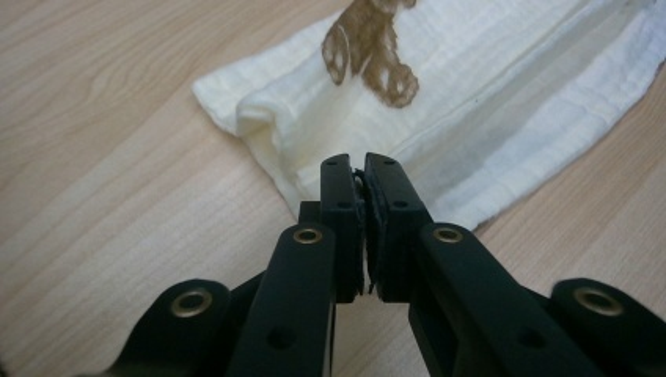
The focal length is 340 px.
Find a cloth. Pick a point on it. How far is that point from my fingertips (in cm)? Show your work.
Where the fingertips would meet: pixel (363, 194), depth ≈ 11.2 cm
Cloth: pixel (487, 95), depth ≈ 15.7 cm
Forward = object depth − fingertip depth = 15.7 − 11.2 = 4.5 cm
Right of the fingertips ≈ 6.2 cm
Down from the fingertips ≈ -4.5 cm
Total distance = √(forward² + right² + down²) = √(4.5² + 6.2² + (-4.5)²) = 8.9 cm
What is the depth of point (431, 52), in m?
0.167
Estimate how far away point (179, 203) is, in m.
0.136
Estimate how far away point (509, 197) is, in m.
0.140
